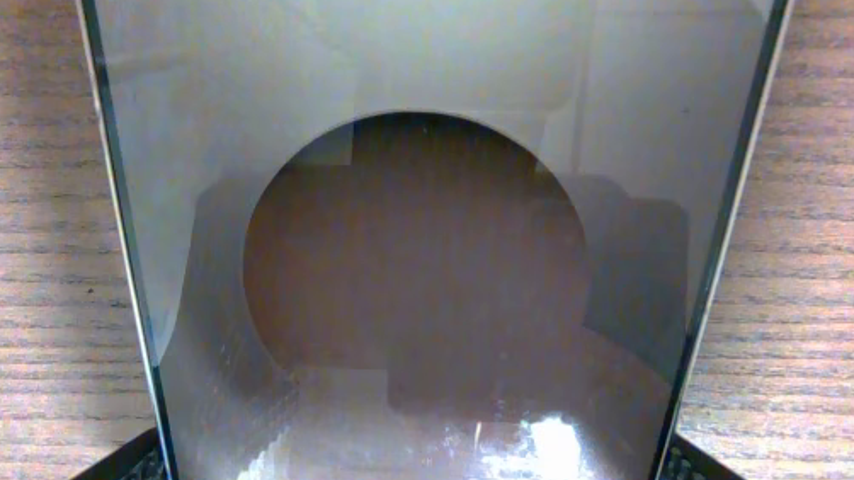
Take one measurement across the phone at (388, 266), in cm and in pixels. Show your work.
Real size ≈ 7.6 cm
Edges: (126, 266), (720, 266)
Apparent size = 720 - 126 = 594 px
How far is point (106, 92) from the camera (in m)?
0.062
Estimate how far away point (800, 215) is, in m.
0.078
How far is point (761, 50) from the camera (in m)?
0.060
